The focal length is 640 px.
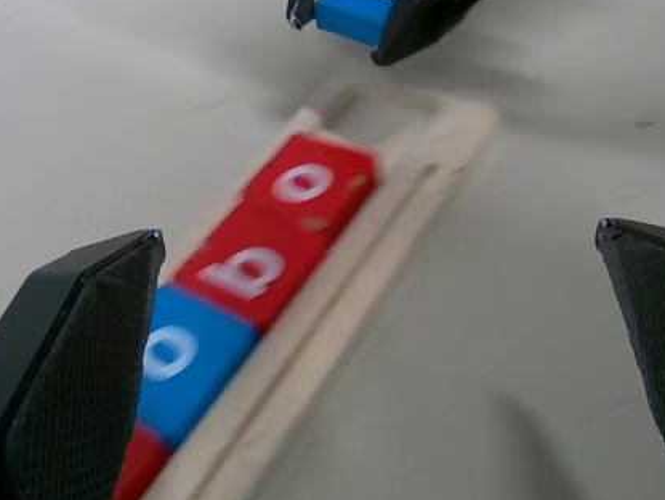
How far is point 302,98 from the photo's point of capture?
217 millimetres

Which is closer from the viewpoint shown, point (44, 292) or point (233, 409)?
point (44, 292)

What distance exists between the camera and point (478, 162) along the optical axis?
0.183 metres

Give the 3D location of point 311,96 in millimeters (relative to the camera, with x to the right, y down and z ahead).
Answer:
(-7, -53, 217)

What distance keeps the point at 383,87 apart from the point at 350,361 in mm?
100

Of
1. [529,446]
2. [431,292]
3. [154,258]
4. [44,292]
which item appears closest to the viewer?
[44,292]

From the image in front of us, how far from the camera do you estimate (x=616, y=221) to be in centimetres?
9.8

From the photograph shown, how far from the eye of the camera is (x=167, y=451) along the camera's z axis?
0.135 m

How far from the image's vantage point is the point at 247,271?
6.27 inches

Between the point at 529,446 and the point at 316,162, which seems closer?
the point at 529,446

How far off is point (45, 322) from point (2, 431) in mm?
14

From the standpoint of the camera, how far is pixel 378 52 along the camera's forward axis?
172 millimetres

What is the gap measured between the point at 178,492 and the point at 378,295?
63 millimetres

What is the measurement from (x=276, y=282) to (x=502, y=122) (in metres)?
0.088

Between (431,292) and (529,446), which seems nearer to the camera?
(529,446)

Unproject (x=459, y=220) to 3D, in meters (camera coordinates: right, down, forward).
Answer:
(0.034, -0.008, 0.170)

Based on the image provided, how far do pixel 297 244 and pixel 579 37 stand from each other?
12.8 centimetres

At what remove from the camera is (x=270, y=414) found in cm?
14.0

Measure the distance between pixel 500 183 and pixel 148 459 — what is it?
0.371 feet

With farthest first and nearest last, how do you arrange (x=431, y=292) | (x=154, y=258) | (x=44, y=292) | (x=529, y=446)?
(x=431, y=292) > (x=529, y=446) > (x=154, y=258) > (x=44, y=292)

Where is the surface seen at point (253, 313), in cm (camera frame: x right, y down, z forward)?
(-1.9, 1.5, 15.1)

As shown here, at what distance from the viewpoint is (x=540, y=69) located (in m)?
0.206

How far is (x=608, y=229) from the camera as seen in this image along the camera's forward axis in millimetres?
99
